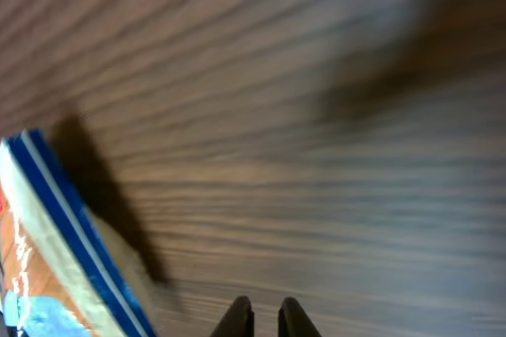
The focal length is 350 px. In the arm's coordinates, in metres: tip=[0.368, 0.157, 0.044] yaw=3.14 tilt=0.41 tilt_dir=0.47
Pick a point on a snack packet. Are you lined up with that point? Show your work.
Snack packet: at (73, 314)
Going straight down, the gripper lands at: (312, 209)
Error right in the picture: about -0.101 m
Error up in the picture: about -0.060 m
Picture right, in the arm's axes = (cos(yaw), sin(yaw)) = (cos(3.14), sin(3.14)) = (-1.000, 0.002)
Picture up, in the arm's axes = (-sin(yaw), cos(yaw)) = (-0.002, -1.000)
Move = error right * picture right + error up * picture up = -0.101 * (-1.000, 0.002) + (-0.060) * (-0.002, -1.000) = (0.101, 0.060) m
New position = tip + move = (0.368, 0.157) + (0.101, 0.060) = (0.469, 0.217) m
Distance to move = sqrt(0.101^2 + 0.060^2) = 0.117 m
Lined up (within 0.02 m)? 0.117 >= 0.02, so no
